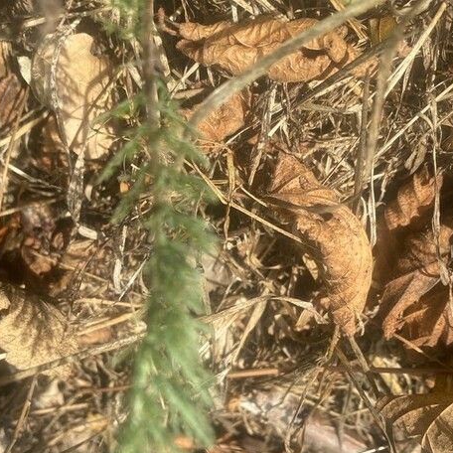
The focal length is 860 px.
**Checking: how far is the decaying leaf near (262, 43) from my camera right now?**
343 mm

